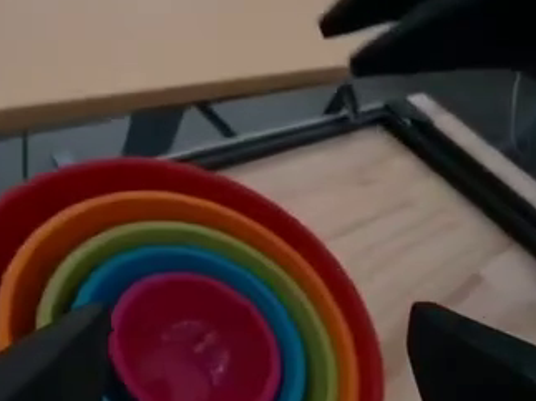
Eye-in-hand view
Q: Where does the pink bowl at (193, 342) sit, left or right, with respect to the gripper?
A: Left.
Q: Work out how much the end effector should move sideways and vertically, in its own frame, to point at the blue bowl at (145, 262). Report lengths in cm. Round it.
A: 6cm to the left / 9cm down.
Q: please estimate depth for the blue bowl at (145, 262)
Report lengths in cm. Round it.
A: 38cm.
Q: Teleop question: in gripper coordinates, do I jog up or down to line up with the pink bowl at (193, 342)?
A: Down.
